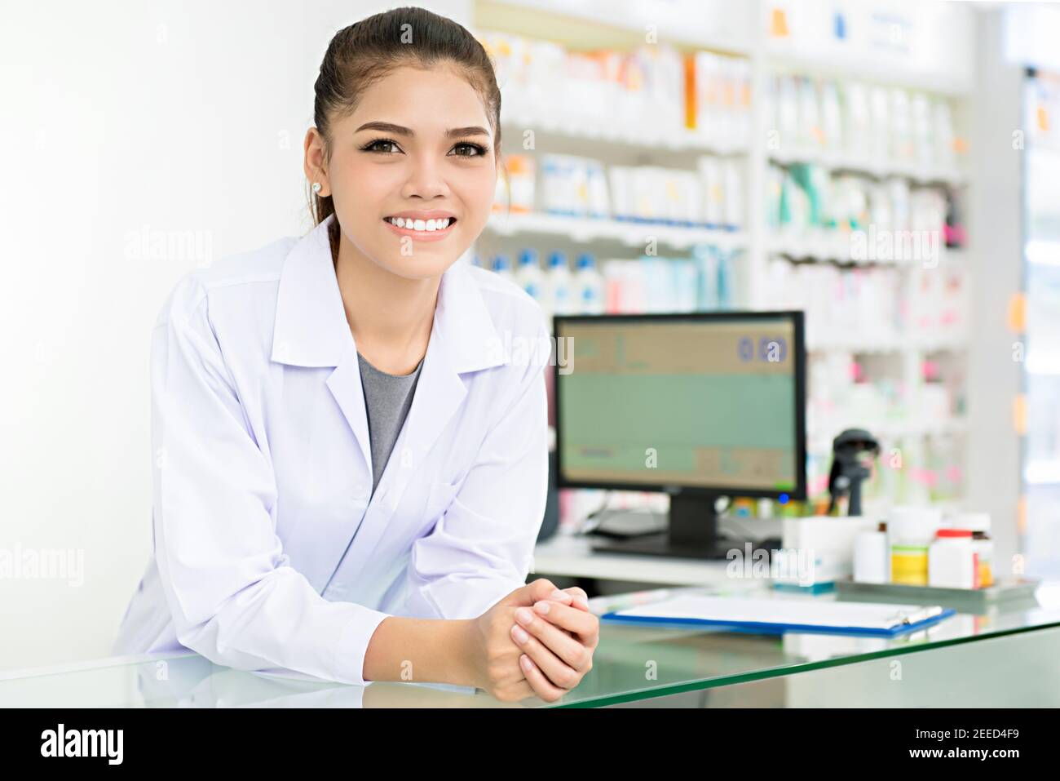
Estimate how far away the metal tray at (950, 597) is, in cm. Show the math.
Edges: (839, 598), (1035, 595)
Actual span ≈ 27.3 cm
Span in the image = √((1035 - 839)² + (598 - 595)²) = 196 px
Focal length ≈ 1240 px
Depth = focal length · actual span / span in the image = 1240 · 27.3 / 196 = 172.7 cm
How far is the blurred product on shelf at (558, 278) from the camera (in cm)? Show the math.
Edges: (556, 251), (562, 313)
Actual span ≈ 17.9 cm
Span in the image = √((562 - 556)² + (313 - 251)²) = 62 px
Depth = focal length · actual span / span in the image = 1240 · 17.9 / 62 = 358.0 cm
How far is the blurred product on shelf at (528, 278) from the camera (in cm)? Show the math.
Edges: (526, 249), (540, 302)
Actual span ≈ 15.5 cm
Span in the image = √((540 - 526)² + (302 - 249)²) = 55 px
Depth = focal length · actual span / span in the image = 1240 · 15.5 / 55 = 349.5 cm
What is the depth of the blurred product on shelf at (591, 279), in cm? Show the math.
Edges: (586, 253), (591, 313)
Actual span ≈ 17.4 cm
Span in the image = √((591 - 586)² + (313 - 253)²) = 60 px
Depth = focal length · actual span / span in the image = 1240 · 17.4 / 60 = 359.6 cm
